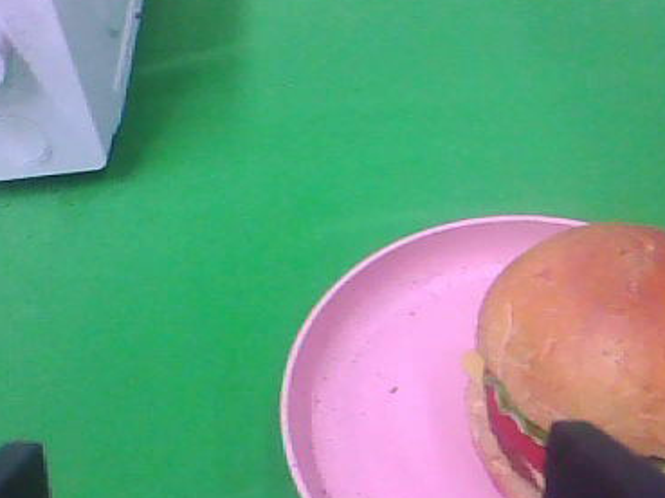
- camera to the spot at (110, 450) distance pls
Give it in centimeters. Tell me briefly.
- From the viewpoint of this photo, the spot at (110, 450) is 41.3 centimeters away.
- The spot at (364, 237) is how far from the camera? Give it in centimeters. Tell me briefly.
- Looking through the camera, the spot at (364, 237) is about 49.5 centimeters away.
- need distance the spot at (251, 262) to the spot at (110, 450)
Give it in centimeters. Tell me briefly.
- The distance of the spot at (251, 262) from the spot at (110, 450) is about 12.8 centimeters.
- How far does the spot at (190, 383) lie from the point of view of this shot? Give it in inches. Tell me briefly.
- Along the camera's viewing axis, the spot at (190, 383) is 17.2 inches out.
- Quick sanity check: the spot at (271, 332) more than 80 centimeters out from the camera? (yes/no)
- no
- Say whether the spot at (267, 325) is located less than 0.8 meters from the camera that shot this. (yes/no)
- yes
